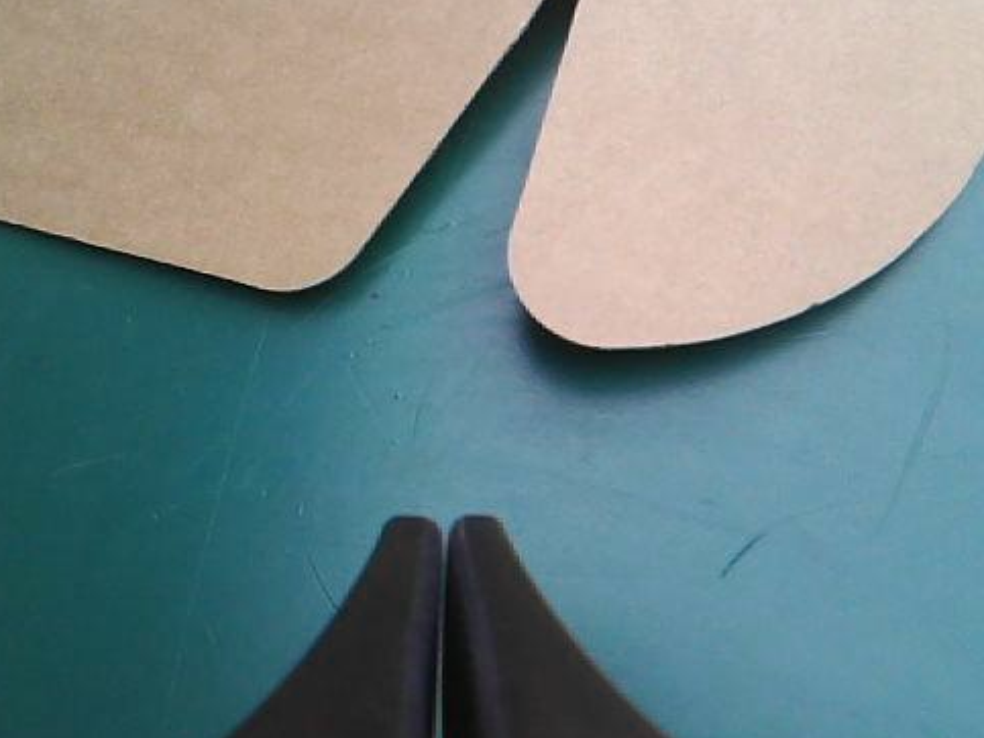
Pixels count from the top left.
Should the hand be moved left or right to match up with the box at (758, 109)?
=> Right.
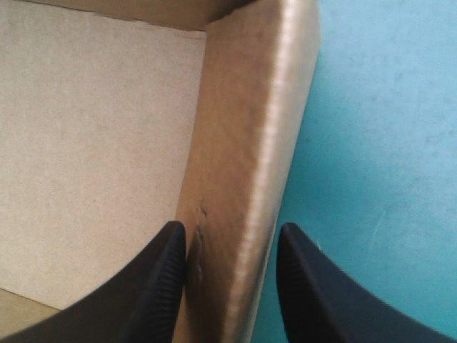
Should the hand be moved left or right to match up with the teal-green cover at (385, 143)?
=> Right.
